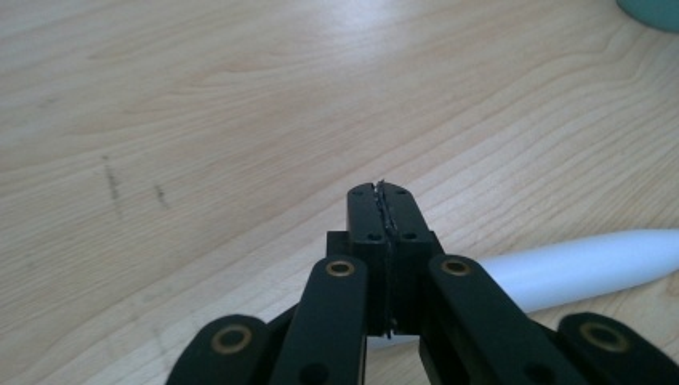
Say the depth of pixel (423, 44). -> 0.231m
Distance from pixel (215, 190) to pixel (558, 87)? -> 0.214m
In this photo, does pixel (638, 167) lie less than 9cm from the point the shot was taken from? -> no
